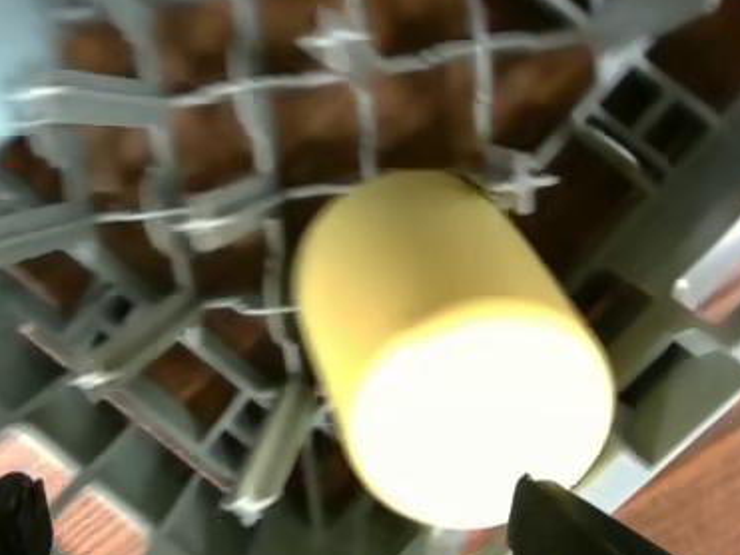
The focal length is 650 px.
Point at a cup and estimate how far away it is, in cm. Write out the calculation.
Location: (455, 352)
Edge pixels: (332, 409), (557, 284)
Span in the image = sqrt((557 - 332)**2 + (409 - 284)**2) = 257 px
Actual span ~ 5.6 cm
Distance = focal length * actual span / span in the image = 650 * 5.6 / 257 = 14.2 cm
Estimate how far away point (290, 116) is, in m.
0.238
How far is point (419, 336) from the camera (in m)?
0.131
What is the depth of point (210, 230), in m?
0.215
